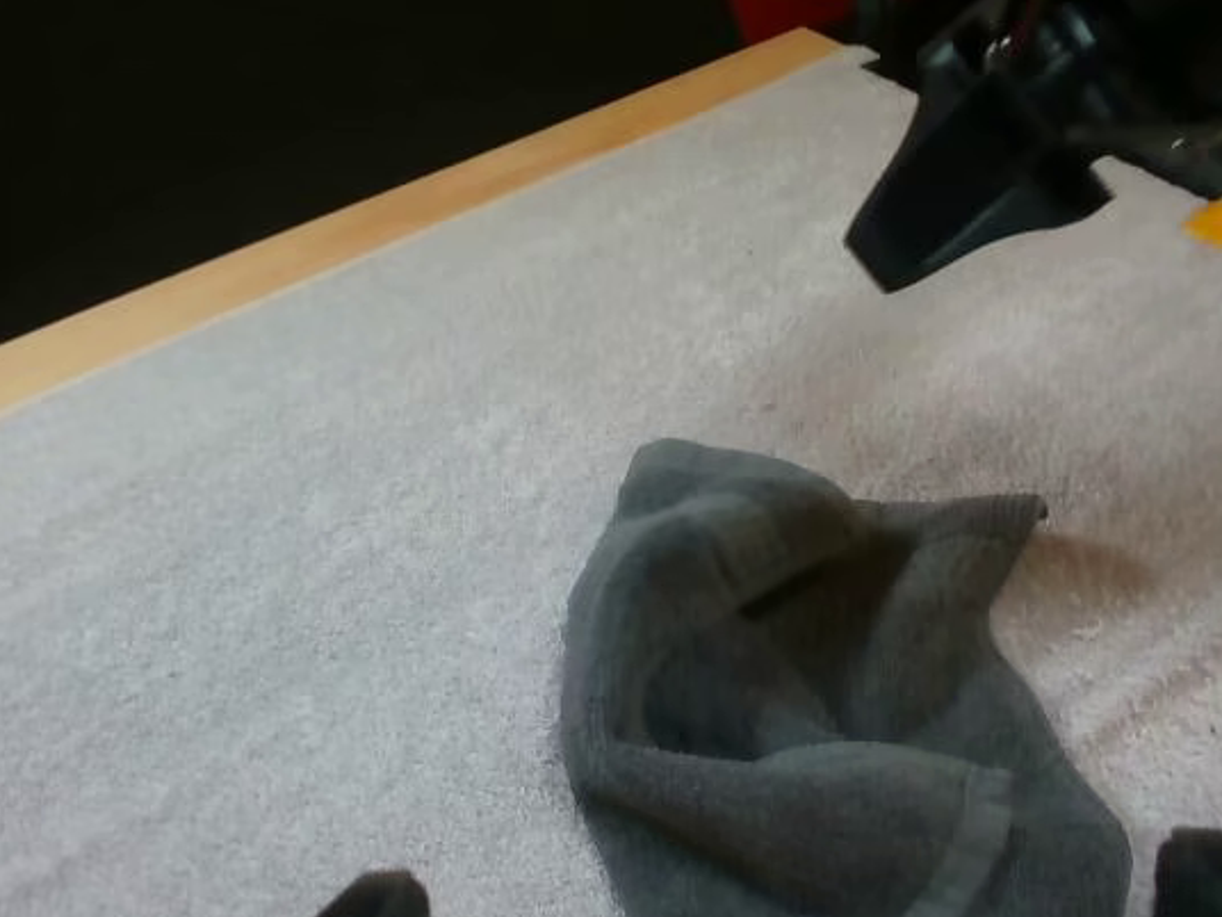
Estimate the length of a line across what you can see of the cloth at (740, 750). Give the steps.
Physical size ~ 13.8 cm
Endpoints: (566, 750), (1061, 750)
Apparent size = 1061 - 566 = 495 px
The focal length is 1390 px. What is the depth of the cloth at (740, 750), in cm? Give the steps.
Distance from the camera = focal length * physical size / apparent size = 1390 * 13.8 / 495 = 38.8 cm
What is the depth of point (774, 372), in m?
0.508
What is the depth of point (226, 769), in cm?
39.0
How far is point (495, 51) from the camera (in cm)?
64.9
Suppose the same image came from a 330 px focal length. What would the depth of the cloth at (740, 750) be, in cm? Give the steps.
Distance from the camera = focal length * physical size / apparent size = 330 * 13.8 / 495 = 9.2 cm
